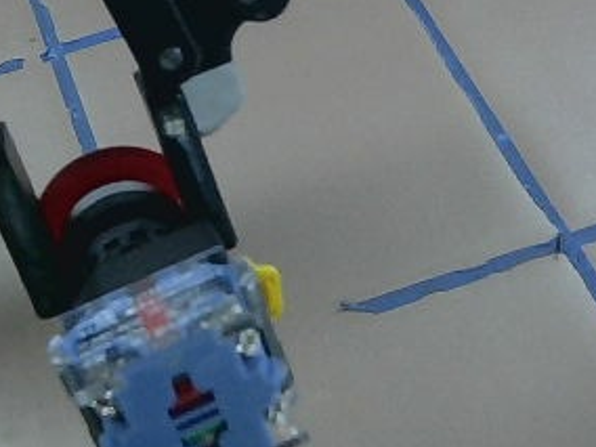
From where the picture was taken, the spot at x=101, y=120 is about 23.7 inches away.
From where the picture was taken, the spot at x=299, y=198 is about 22.7 inches away.
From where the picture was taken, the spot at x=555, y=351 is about 21.0 inches away.
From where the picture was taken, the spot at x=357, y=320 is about 21.2 inches away.
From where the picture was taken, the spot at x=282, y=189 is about 22.8 inches away.
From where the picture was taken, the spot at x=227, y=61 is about 7.4 inches away.
